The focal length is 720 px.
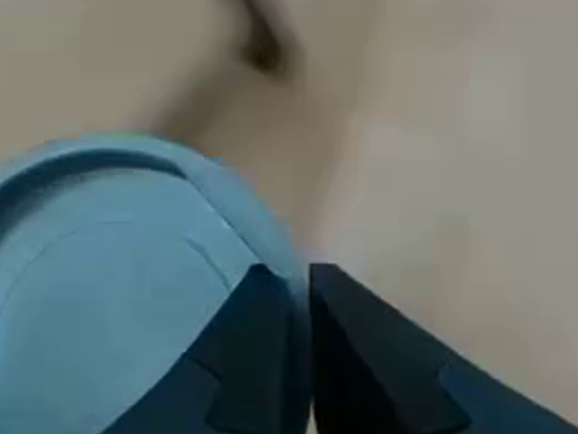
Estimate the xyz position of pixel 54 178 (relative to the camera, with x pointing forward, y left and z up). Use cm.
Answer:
(11.7, 3.9, 0.7)

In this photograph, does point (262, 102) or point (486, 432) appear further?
point (262, 102)

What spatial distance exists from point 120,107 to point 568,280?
140 millimetres

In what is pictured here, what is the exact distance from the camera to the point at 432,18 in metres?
0.239

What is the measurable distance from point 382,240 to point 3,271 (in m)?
0.137

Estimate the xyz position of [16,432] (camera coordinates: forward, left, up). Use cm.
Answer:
(11.3, 4.4, -3.4)

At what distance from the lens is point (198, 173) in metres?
0.110

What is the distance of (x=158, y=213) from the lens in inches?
4.50

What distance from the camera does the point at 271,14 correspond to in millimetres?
250

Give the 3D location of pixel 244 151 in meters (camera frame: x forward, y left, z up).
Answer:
(0.244, 0.016, 0.022)

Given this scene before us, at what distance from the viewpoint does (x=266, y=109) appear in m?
0.245

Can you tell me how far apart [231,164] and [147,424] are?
0.611 feet

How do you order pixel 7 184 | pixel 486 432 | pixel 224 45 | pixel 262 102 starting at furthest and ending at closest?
pixel 262 102 > pixel 224 45 > pixel 7 184 > pixel 486 432

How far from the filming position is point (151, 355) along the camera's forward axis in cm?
11.1

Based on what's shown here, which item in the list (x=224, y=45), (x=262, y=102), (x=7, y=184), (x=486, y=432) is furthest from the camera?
(x=262, y=102)

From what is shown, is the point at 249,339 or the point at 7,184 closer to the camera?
the point at 249,339

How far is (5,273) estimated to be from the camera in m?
0.117

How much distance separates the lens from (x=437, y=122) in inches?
9.17

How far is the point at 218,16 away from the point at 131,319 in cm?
11.8

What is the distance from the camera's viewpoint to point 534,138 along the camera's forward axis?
0.743ft

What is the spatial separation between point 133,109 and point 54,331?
102 millimetres

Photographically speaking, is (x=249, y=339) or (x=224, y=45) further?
(x=224, y=45)

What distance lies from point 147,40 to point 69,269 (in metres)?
0.110
